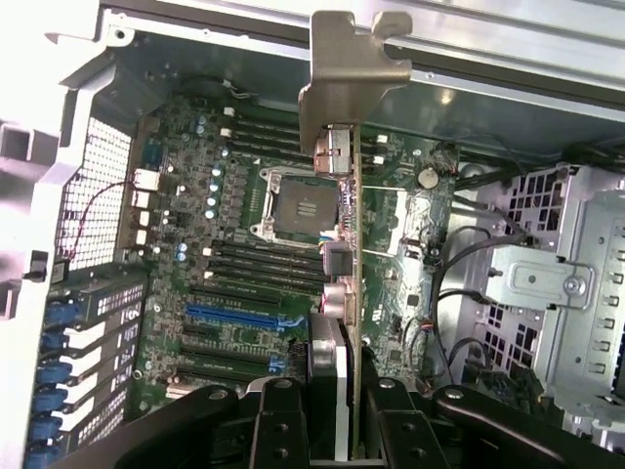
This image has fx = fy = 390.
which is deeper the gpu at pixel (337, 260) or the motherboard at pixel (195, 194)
motherboard
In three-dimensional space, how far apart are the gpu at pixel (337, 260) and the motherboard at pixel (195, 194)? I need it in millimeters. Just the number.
272
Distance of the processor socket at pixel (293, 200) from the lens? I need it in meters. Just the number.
0.377
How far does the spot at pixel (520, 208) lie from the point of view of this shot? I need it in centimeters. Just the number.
37.2
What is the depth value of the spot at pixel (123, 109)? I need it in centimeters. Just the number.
29.3
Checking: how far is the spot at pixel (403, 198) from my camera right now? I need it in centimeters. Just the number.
33.4
